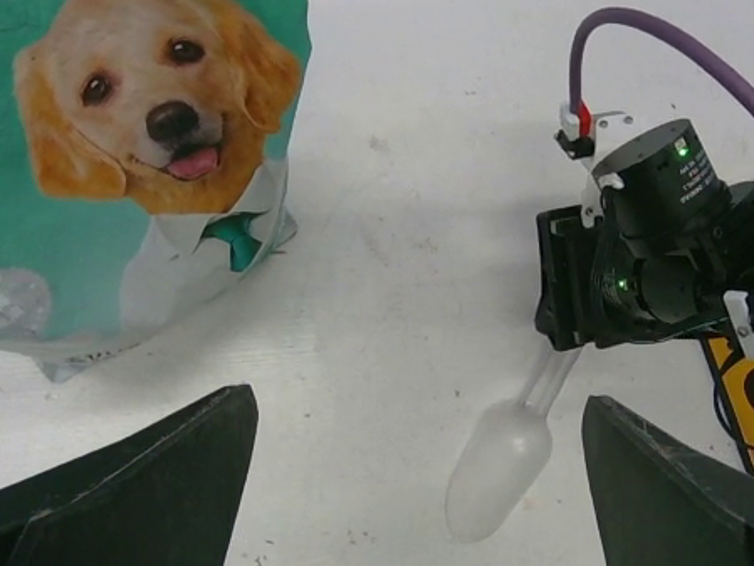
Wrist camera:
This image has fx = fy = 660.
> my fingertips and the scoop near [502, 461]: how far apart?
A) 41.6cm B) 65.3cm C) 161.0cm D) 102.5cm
A
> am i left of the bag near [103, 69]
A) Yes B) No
B
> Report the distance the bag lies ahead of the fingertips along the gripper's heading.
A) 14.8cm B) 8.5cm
A
